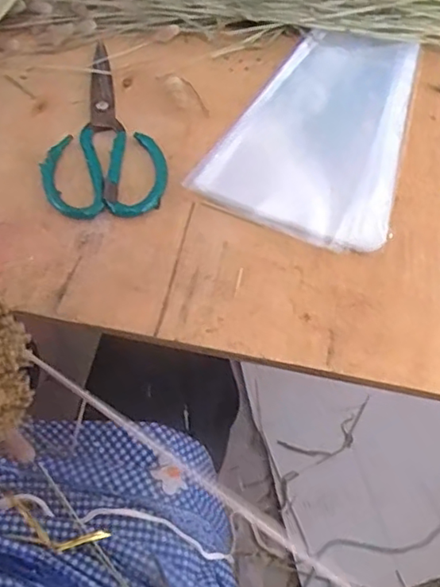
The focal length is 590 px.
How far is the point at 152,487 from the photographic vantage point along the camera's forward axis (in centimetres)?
46.1

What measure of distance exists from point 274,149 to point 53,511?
0.36 metres

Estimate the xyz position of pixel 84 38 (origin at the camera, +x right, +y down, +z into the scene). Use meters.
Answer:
(-0.141, -0.266, 0.616)

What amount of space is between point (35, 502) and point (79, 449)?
0.05m

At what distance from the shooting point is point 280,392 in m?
0.98

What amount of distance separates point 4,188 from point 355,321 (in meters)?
0.32

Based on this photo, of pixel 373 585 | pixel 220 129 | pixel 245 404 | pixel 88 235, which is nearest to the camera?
pixel 88 235

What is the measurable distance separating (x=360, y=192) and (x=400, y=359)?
0.524 ft

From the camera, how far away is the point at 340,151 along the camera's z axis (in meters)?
0.54

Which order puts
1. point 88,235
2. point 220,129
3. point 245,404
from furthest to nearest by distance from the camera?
point 245,404
point 220,129
point 88,235

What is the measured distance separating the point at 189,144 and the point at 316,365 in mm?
238

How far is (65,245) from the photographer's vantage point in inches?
19.06

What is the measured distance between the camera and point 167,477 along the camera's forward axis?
0.47 metres

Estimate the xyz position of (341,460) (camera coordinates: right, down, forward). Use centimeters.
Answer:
(19.8, 27.3, 96.0)

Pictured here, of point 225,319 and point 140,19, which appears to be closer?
point 225,319

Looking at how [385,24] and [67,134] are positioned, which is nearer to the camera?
[67,134]

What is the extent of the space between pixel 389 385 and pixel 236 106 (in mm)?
309

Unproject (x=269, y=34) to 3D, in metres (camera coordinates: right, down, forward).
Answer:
(0.053, -0.275, 0.623)

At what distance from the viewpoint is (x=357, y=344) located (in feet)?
1.49

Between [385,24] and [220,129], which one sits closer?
[220,129]

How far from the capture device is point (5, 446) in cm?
47.8

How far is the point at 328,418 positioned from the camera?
98.1 centimetres

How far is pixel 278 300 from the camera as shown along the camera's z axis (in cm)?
46.8
